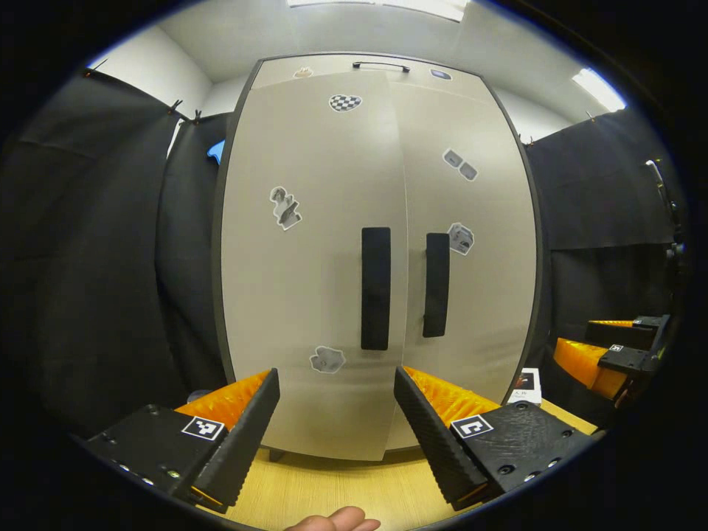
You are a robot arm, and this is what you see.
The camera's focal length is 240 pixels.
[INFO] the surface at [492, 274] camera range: 0.21 metres
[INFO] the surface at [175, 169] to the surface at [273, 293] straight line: 0.88 metres
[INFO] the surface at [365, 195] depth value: 0.21 metres
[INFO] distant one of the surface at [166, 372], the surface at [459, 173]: the surface at [166, 372]
